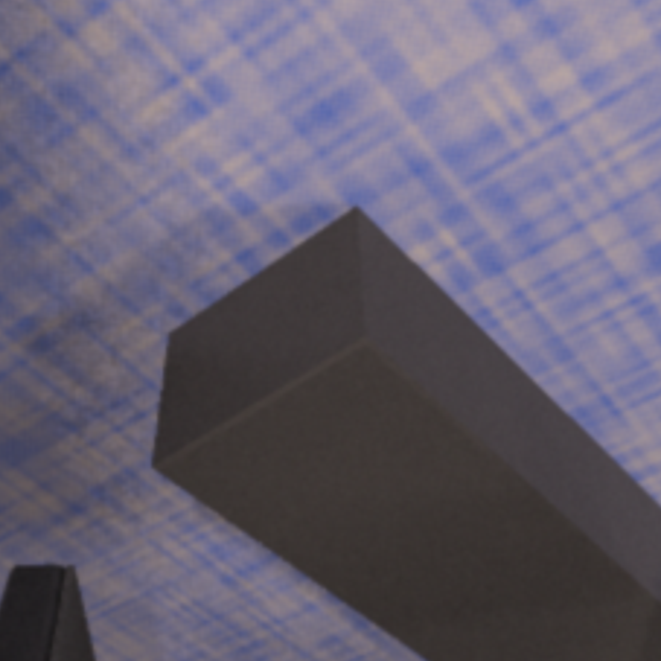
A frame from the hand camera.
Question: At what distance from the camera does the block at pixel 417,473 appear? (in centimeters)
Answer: 13.4 centimetres.

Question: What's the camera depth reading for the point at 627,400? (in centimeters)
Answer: 16.2 centimetres.

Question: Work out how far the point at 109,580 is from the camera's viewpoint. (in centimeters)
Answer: 18.9 centimetres.

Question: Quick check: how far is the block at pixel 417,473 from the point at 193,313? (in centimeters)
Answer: 3.8 centimetres.

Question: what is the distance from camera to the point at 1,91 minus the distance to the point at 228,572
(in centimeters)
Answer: -6.1 centimetres.

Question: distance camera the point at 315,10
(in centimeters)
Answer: 12.1 centimetres.

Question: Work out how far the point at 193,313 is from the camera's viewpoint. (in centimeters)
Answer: 15.0 centimetres.

